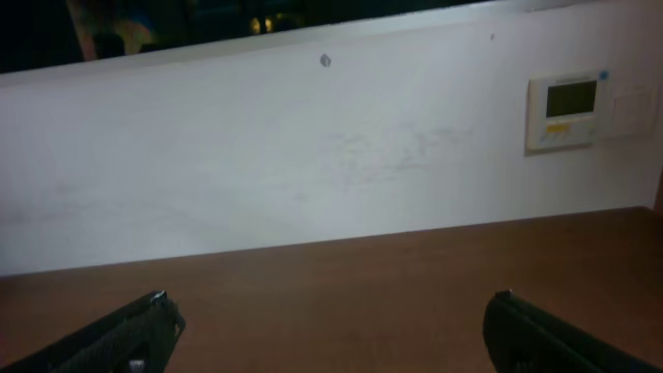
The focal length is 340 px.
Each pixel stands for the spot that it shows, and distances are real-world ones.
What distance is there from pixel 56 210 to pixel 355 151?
1.944ft

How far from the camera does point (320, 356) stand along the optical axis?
38.7cm

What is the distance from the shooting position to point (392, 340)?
1.303ft

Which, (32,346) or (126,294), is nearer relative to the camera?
(32,346)

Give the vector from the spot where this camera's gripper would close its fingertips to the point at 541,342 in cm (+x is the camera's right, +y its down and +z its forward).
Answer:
(4.6, -0.1, -2.4)

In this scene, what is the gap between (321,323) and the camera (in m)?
0.44

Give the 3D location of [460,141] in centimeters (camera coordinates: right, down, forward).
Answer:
(23.2, -7.7, 59.0)

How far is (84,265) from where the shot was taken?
27.15 inches

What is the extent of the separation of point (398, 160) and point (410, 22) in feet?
0.74

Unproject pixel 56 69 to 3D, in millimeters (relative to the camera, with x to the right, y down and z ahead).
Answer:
(-461, -195, 563)

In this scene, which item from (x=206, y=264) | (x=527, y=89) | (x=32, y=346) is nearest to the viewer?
(x=32, y=346)

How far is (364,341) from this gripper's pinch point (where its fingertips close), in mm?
345

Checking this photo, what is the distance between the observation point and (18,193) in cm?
64.0

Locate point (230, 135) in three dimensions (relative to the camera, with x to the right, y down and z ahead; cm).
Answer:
(-17.3, -8.8, 59.4)

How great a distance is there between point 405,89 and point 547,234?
1.150ft

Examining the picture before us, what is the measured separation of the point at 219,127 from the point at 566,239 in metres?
0.62

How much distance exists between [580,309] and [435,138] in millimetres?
320

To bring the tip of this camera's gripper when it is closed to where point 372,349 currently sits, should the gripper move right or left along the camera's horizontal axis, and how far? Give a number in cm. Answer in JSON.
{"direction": "right", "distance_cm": 5.1}

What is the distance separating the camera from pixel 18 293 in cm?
61.5

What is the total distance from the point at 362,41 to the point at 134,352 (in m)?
0.55

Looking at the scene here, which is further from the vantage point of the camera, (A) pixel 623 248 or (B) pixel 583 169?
(B) pixel 583 169

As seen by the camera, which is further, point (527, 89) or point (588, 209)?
point (588, 209)

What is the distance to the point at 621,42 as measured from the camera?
534 mm

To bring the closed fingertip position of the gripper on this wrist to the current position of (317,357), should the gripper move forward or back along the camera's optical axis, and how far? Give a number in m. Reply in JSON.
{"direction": "forward", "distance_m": 0.291}

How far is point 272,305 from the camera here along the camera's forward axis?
491mm

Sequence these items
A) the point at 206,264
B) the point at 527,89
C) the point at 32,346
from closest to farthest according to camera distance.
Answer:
1. the point at 32,346
2. the point at 527,89
3. the point at 206,264

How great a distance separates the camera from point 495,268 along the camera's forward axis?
50.5 cm
